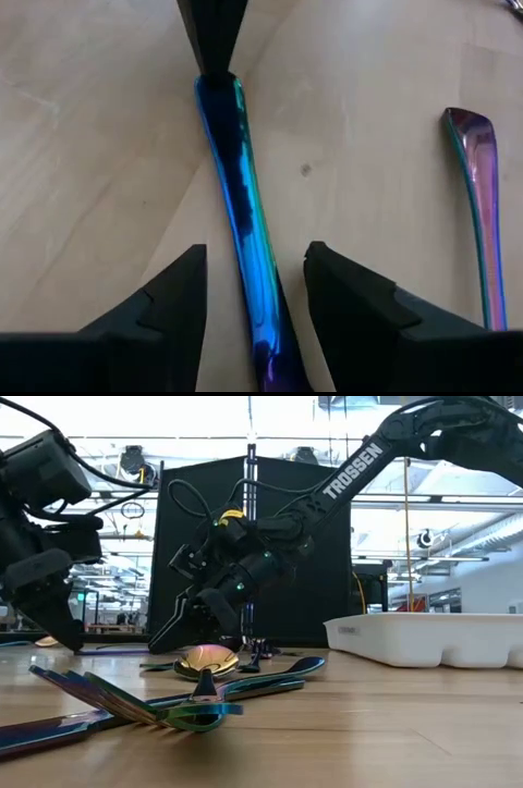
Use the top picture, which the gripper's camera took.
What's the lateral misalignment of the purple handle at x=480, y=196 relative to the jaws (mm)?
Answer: right: 84 mm
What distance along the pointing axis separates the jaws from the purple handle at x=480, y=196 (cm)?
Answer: 2.4 cm
